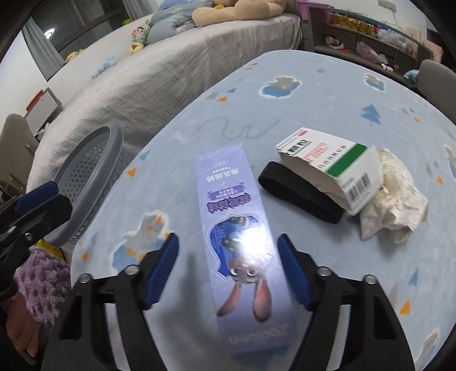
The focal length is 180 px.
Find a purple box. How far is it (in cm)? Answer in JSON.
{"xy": [242, 237], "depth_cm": 10.4}
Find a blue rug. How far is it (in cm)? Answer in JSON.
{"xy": [327, 94], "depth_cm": 20.6}
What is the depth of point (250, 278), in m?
0.090
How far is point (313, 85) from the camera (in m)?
0.225
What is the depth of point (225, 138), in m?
0.197
